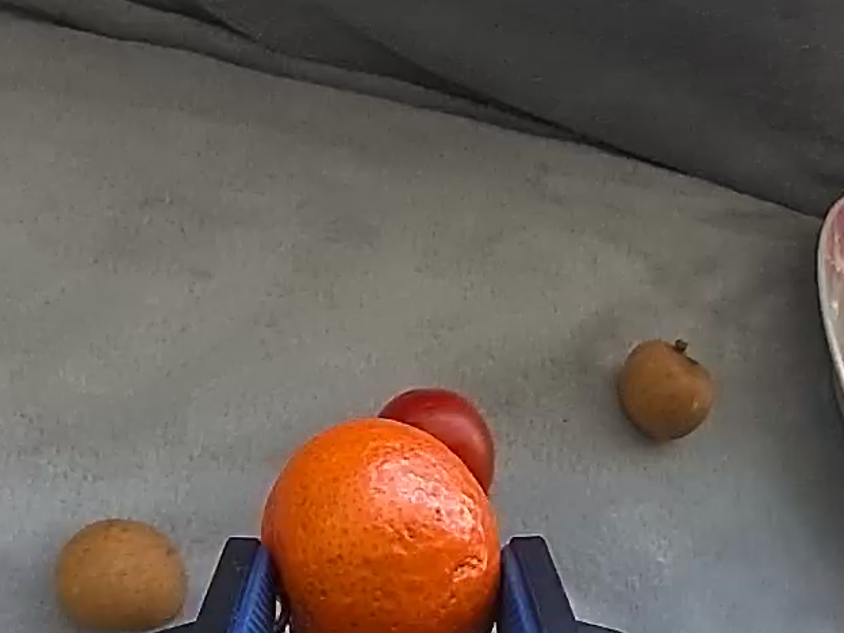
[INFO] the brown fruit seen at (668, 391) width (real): 1.0 inches
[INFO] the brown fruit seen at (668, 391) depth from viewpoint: 9.1 inches
